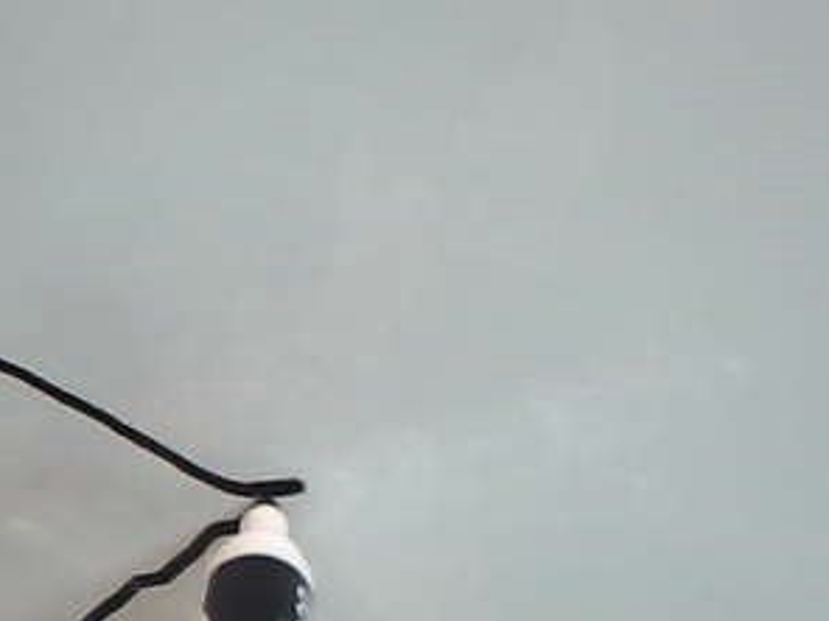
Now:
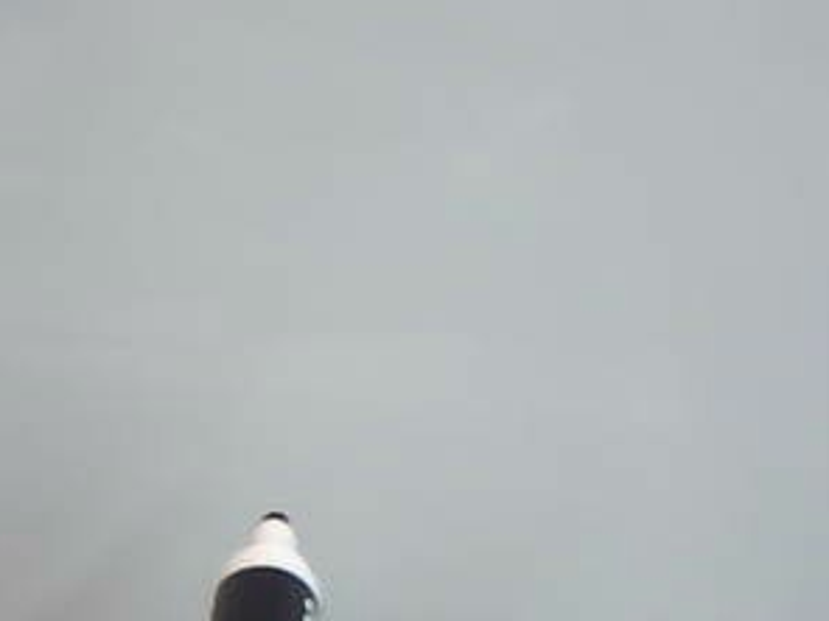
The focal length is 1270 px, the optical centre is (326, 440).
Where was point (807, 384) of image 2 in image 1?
out of view
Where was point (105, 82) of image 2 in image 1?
out of view
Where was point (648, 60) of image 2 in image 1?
out of view
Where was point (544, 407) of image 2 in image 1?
out of view
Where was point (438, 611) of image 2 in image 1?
out of view
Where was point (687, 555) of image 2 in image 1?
out of view
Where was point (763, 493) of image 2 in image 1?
out of view
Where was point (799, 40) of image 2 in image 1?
out of view
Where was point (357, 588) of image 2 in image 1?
out of view
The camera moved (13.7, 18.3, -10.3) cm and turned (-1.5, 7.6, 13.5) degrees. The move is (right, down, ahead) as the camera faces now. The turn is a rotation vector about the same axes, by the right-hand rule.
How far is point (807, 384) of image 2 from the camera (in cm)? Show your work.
In image 1: out of view, so can't triangulate
Depth by eye ≈ 29.6 cm
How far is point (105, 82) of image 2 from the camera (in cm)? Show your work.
In image 1: out of view, so can't triangulate
Depth by eye ≈ 30.5 cm
